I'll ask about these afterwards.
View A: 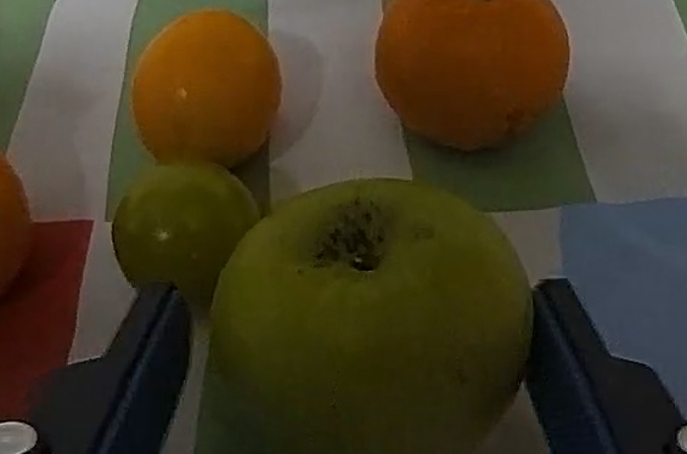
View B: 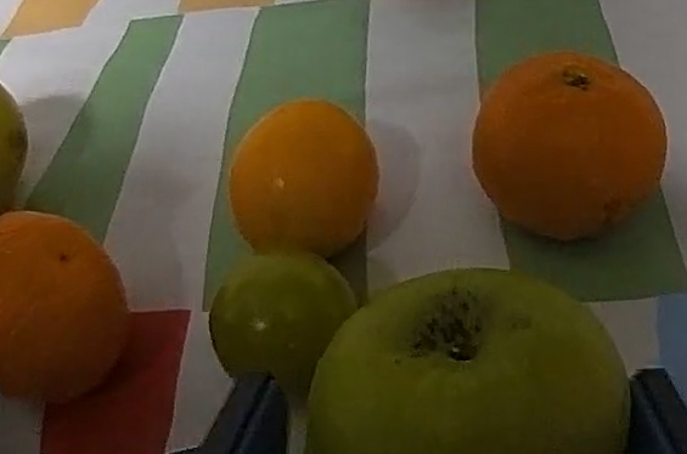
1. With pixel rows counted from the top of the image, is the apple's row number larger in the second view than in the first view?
Yes
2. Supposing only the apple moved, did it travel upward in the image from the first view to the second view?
No
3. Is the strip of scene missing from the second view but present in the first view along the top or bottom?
Bottom
